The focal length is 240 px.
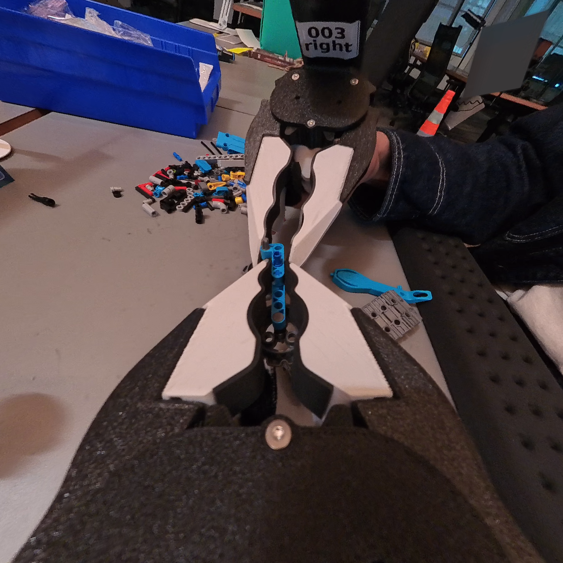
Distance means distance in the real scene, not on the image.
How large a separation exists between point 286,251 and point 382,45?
0.985m

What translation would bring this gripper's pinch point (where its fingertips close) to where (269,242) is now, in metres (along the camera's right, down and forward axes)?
(-0.008, -0.011, 0.001)

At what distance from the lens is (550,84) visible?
10.459 feet

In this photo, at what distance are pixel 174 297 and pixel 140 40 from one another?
0.453m

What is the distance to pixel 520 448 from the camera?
159 millimetres

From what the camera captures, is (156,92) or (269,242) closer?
(269,242)

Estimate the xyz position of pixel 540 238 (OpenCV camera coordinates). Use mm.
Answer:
(296, -49, 270)

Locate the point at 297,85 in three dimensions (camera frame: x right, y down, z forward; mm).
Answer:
(12, -147, 176)

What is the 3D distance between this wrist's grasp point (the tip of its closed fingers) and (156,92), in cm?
34.8

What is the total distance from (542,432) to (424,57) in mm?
4940

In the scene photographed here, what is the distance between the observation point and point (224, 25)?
115.2 centimetres

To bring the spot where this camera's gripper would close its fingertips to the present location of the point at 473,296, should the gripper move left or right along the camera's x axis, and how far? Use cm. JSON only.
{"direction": "right", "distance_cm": 20.1}

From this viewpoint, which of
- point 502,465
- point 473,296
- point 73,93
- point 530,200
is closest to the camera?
point 502,465

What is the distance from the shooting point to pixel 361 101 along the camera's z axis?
16.6cm

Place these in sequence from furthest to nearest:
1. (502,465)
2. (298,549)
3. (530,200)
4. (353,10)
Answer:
(530,200)
(502,465)
(353,10)
(298,549)

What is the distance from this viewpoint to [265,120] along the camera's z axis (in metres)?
0.179

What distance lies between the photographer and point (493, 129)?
2.684 m

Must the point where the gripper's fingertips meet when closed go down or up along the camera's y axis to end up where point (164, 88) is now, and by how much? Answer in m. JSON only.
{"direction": "up", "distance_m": 0.250}

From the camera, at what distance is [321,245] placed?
282mm

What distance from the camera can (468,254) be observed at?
0.980ft

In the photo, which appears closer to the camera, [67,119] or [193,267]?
[193,267]

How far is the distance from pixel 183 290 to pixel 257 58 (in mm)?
1088

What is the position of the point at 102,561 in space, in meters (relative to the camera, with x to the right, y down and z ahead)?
(-0.028, 0.043, 0.036)

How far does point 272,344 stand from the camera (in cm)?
13.6

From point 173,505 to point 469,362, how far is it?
23.6cm

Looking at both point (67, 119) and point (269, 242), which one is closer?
point (269, 242)

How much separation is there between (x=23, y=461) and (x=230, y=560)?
0.160m
